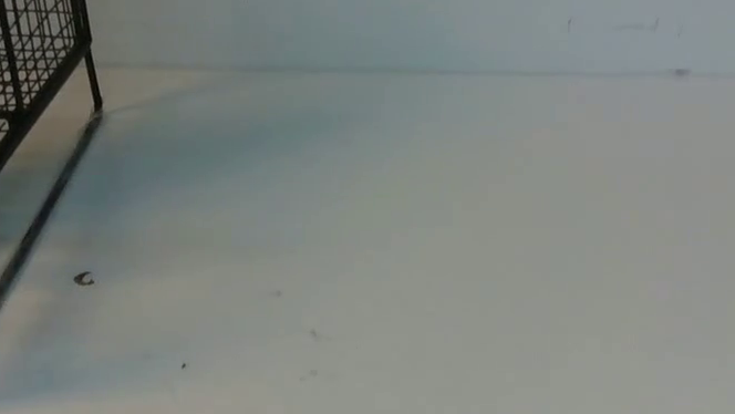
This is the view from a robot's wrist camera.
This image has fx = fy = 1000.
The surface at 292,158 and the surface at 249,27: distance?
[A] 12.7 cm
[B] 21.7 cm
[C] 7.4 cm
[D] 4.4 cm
A
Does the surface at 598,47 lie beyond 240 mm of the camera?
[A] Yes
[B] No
A
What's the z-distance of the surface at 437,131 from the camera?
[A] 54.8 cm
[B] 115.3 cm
A
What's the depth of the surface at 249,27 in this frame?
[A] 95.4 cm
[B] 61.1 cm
B
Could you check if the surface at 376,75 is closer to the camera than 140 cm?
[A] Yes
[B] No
A
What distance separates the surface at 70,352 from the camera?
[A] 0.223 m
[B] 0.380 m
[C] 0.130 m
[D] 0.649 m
B
